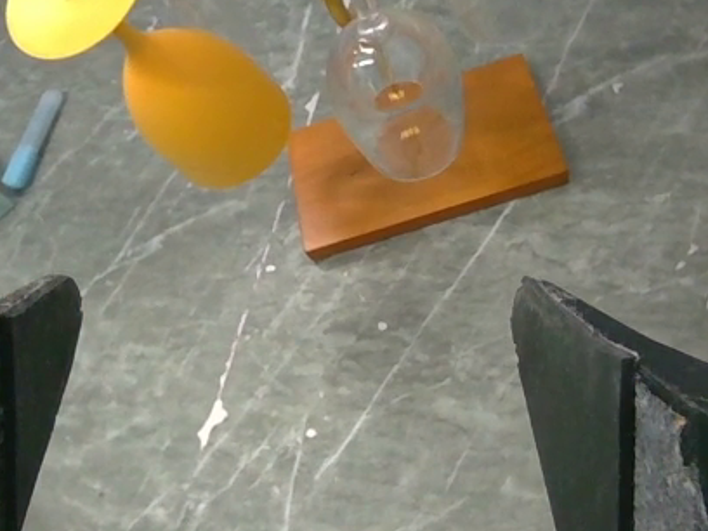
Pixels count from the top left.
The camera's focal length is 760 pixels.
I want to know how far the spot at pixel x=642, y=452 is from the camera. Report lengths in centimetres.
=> 9.3 centimetres
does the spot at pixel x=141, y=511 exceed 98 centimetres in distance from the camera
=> no
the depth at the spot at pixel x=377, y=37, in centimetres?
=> 35.6 centimetres
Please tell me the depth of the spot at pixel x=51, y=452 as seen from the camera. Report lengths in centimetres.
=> 62.4 centimetres
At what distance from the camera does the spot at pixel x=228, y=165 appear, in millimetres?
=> 447 millimetres
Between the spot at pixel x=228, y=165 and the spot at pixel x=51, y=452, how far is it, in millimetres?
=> 328 millimetres
